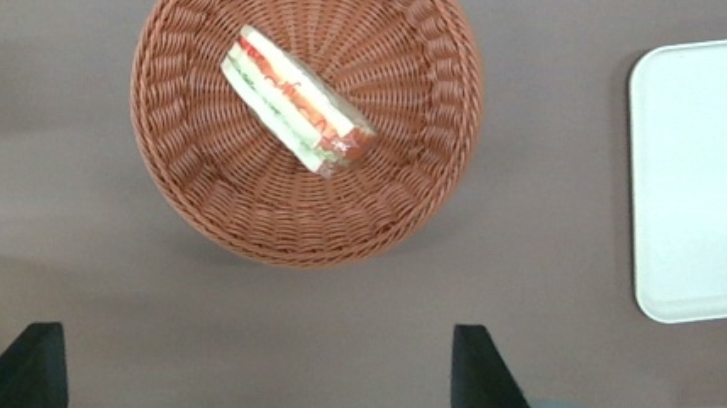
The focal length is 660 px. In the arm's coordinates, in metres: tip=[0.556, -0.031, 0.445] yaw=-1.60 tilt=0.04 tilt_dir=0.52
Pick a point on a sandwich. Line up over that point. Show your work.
Sandwich: pixel (297, 104)
Spot straight below the gripper: (303, 137)
Offset right in the image ≈ -0.005 m
Offset up in the image ≈ 0.023 m
Image right, in the arm's axes = (cos(yaw), sin(yaw)) = (cos(-1.60), sin(-1.60)) = (-0.029, -1.000)
Image up, in the arm's axes = (-sin(yaw), cos(yaw)) = (1.000, -0.029)
Move = offset right × image right + offset up × image up = -0.005 × (-0.029, -1.000) + 0.023 × (1.000, -0.029) = (0.023, 0.004) m
New position = tip + move = (0.556, -0.031) + (0.023, 0.004) = (0.579, -0.027) m
Length of the move = √(0.023² + 0.004²) = 0.023 m
Already lined up (within 0.02 m)? 0.023 ≥ 0.02, so no
